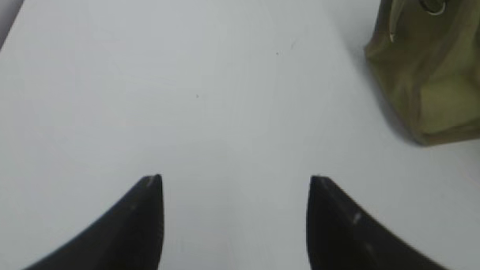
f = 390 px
how far forward along the gripper's pointing direction is the bag at <422, 51> relative to the finger tips
(a) 29.3 cm (b) 15.2 cm
-> a
Is the bag at <422, 51> on the left or right of the gripper as seen in the photo?
(a) right (b) left
-> a
